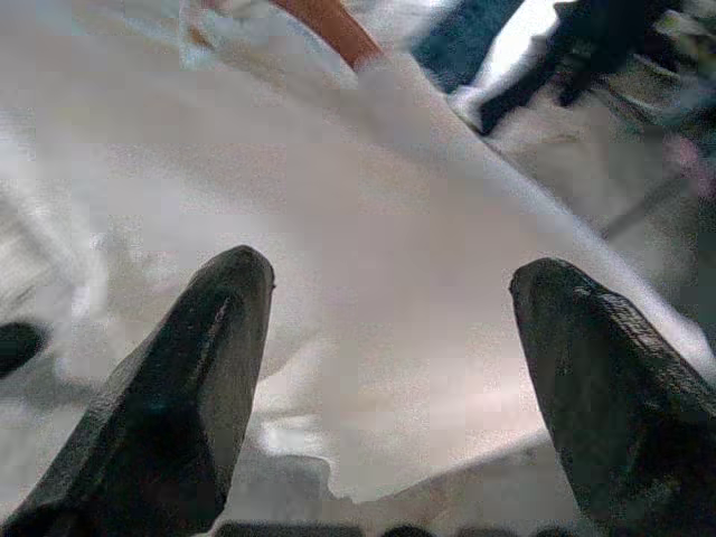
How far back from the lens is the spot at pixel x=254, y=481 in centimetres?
71.0 centimeters
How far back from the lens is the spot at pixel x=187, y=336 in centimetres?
6.5 centimeters
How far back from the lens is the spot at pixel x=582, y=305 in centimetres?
7.6 centimeters
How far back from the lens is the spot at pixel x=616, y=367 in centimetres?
6.5 centimeters
